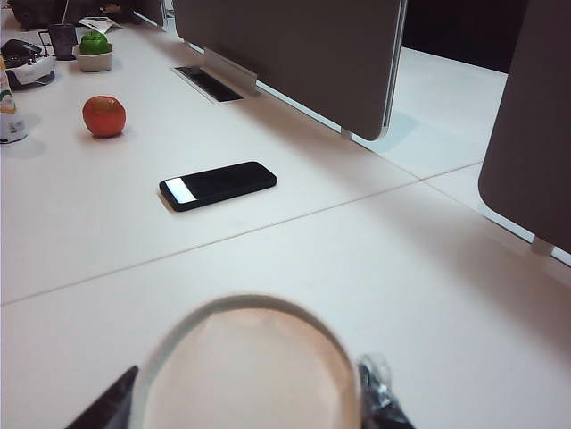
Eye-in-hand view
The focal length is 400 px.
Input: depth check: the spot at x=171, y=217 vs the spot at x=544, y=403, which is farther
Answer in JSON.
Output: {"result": "spot at x=171, y=217"}
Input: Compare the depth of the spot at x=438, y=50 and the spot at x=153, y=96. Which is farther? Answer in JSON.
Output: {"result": "spot at x=438, y=50"}
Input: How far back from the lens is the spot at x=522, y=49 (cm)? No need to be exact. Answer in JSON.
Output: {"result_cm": 43}
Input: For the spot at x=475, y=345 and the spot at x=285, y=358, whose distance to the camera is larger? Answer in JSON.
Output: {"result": "spot at x=475, y=345"}
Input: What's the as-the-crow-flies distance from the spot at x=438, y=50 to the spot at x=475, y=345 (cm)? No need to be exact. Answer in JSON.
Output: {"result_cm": 135}
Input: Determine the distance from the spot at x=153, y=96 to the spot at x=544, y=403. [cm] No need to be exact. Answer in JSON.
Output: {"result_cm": 96}
